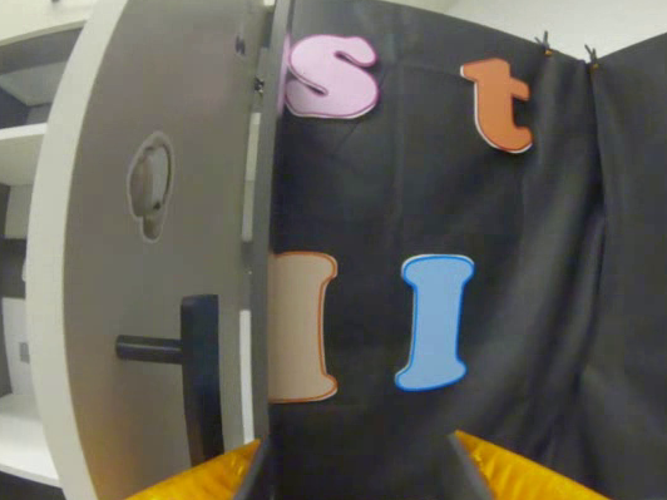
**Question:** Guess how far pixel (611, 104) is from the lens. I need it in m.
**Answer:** 0.827 m

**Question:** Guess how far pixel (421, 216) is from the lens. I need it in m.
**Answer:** 0.776 m

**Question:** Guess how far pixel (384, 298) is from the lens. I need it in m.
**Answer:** 0.760 m

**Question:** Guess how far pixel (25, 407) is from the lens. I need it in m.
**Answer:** 0.525 m

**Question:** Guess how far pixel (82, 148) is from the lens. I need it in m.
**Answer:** 0.103 m

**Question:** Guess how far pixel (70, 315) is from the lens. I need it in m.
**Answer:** 0.098 m

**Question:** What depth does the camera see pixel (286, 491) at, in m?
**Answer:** 0.722 m

